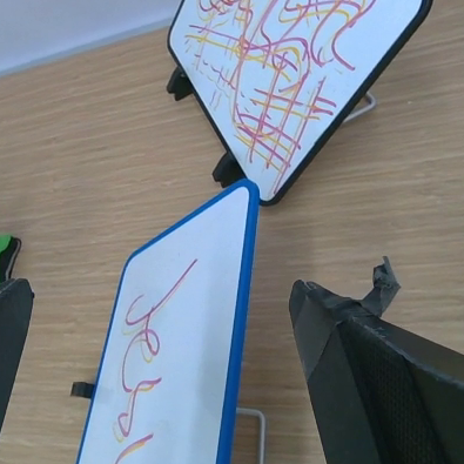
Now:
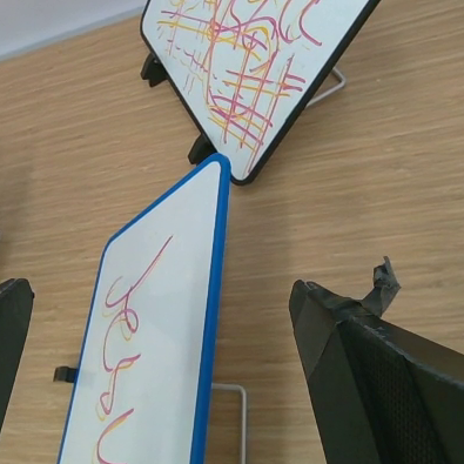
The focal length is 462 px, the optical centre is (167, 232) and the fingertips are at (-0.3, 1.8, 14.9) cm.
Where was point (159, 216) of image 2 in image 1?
[183, 237]
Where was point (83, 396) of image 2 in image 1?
[101, 414]
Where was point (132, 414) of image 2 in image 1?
[150, 439]
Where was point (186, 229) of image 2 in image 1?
[211, 253]
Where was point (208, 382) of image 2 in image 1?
[233, 405]
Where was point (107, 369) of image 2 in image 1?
[126, 389]
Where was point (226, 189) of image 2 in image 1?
[254, 216]
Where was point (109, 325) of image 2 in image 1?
[129, 344]
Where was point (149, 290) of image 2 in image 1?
[171, 312]
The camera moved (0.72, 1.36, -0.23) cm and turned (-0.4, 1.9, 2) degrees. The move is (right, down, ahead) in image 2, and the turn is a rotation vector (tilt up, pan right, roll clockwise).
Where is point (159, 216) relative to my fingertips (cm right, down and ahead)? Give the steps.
Match in image 1: (183, 237)
Lens distortion: small
Corrected for the turn = (183, 237) rotated by (0.4, -1.9, -2) degrees = (168, 233)
Disparity in y = 233 - 216 = 17 px
Pixels from centre = 233 - 232 = 1 px
Depth = (focal length * move down - pixels from centre * move ahead) / disparity = (462 * 1.36 - 1 * (-0.23)) / 17 = (628.32 - (-0.23)) / 17 = 628.55 / 17 = 37.0 cm
Right of the camera = (x - centre x) * depth / focal length = (159 - 167) * 37.0 / 462 = -0.6 cm
Down from the camera = (y - centre y) * depth / focal length = (216 - 232) * 37.0 / 462 = -1.3 cm
From the fingertips = (right, down, depth) - fingertips = (-0.6, -1.3, 37.0) - (-0.3, 1.8, 14.9) = (-0.3, -3.1, 22.1) cm
Between the fingers? no
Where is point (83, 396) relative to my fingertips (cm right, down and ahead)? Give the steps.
Match in image 1: (101, 414)
Lens distortion: small
Corrected for the turn = (101, 414) rotated by (0.4, -1.9, -2) degrees = (92, 414)
Disparity in y = 414 - 396 = 18 px
Pixels from centre = 414 - 232 = 182 px
Depth = (focal length * move down - pixels from centre * move ahead) / disparity = (462 * 1.36 - 182 * (-0.23)) / 18 = (628.32 - (-41.86)) / 18 = 670.18 / 18 = 37.2 cm
Right of the camera = (x - centre x) * depth / focal length = (83 - 167) * 37.2 / 462 = -6.8 cm
Down from the camera = (y - centre y) * depth / focal length = (396 - 232) * 37.2 / 462 = 13.2 cm
From the fingertips = (right, down, depth) - fingertips = (-6.8, 13.2, 37.2) - (-0.3, 1.8, 14.9) = (-6.5, 11.4, 22.3) cm
Between the fingers? no
